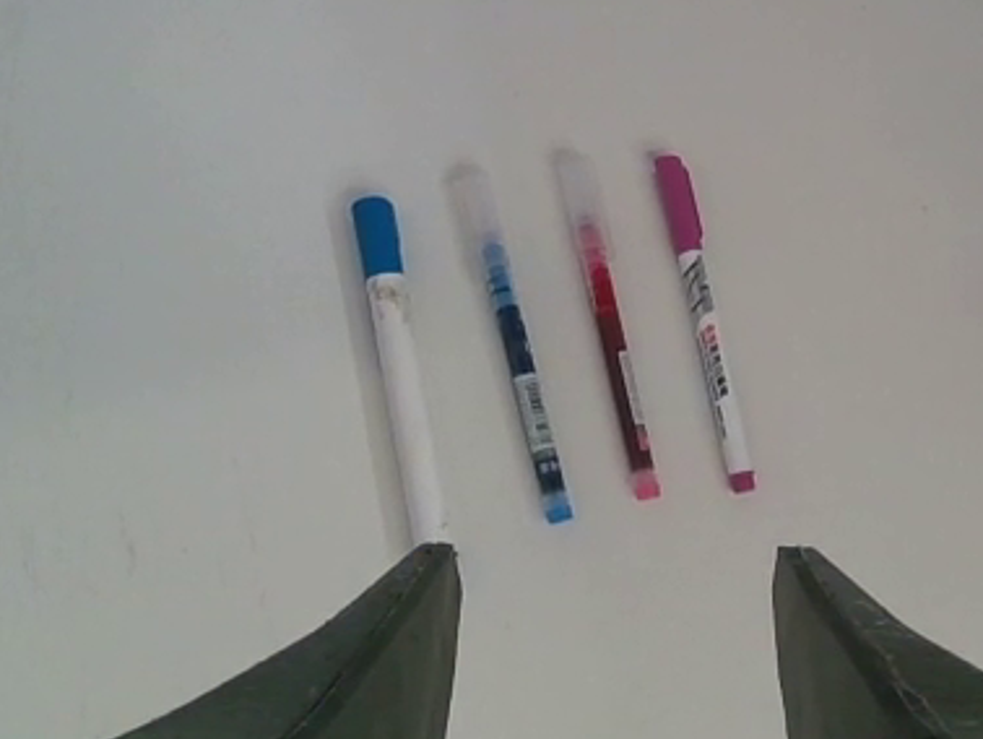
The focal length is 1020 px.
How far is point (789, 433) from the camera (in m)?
0.414
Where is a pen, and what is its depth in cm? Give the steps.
Position in the image: (469, 188)
Edges: (463, 167), (564, 520)
Span in the image = sqrt((564 - 463)**2 + (520 - 167)**2) = 367 px
Real span ~ 14.7 cm
Depth = focal length * real span / span in the image = 1020 * 14.7 / 367 = 40.9 cm
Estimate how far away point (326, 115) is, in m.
0.398
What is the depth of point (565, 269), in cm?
40.6
